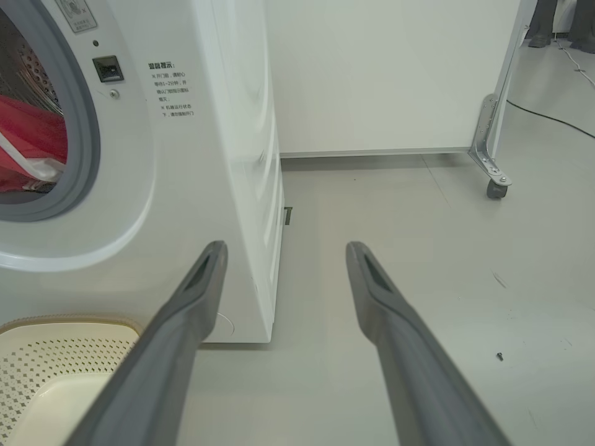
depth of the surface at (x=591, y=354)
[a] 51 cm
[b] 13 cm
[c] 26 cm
[a] 51 cm
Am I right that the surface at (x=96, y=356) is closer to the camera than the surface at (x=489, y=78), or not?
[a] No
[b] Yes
[b] Yes
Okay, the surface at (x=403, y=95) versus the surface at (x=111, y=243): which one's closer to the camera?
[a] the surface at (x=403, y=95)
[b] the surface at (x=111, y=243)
[b] the surface at (x=111, y=243)
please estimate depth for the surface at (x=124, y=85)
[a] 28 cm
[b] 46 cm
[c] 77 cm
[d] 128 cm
[a] 28 cm
